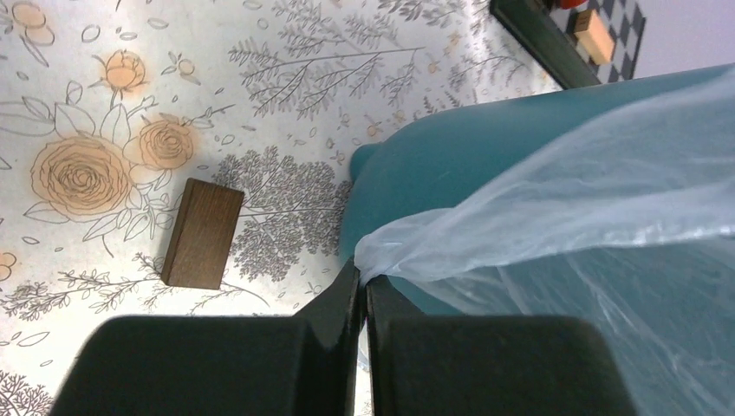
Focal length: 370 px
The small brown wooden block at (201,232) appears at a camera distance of 206 mm.
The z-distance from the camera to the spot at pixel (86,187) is 181 mm.
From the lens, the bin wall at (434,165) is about 202 mm away.
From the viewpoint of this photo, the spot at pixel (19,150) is 165 mm away.
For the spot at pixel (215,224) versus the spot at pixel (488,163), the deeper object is the spot at pixel (215,224).
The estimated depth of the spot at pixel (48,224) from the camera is 174 mm.
